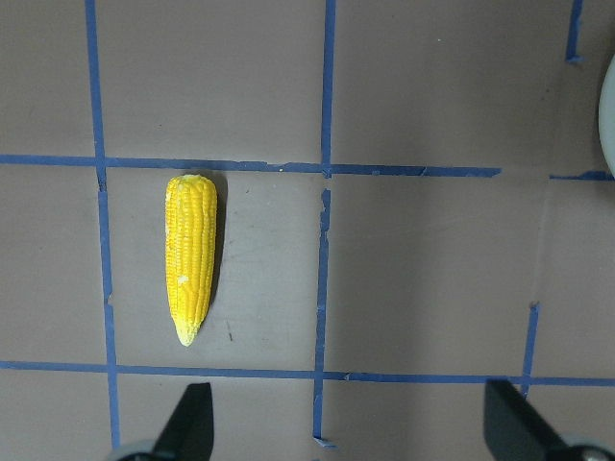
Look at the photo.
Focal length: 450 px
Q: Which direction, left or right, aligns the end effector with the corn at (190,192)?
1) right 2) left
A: 2)
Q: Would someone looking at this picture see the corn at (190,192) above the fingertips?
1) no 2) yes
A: 2)
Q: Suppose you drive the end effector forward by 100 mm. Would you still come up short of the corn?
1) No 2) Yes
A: 2)
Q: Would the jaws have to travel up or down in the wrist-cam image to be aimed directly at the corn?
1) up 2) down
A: 1)
